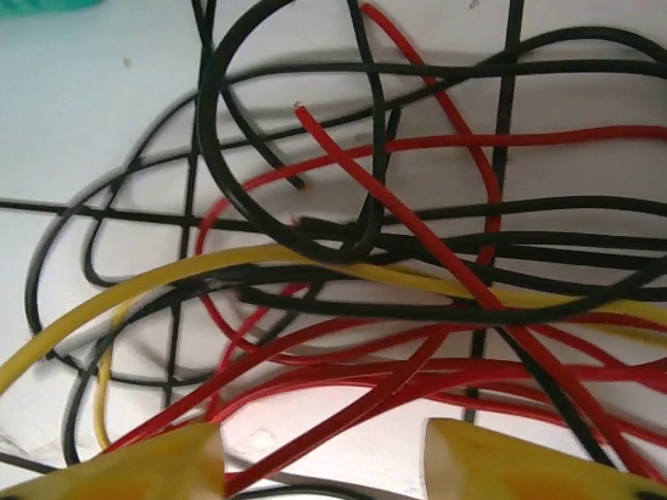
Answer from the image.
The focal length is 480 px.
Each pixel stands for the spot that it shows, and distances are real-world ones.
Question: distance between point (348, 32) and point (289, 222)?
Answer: ~2.5 inches

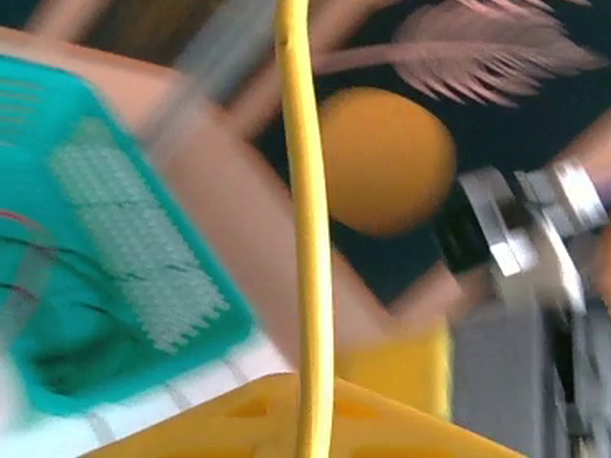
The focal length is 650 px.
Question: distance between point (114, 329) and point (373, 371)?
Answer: ~17.2 inches

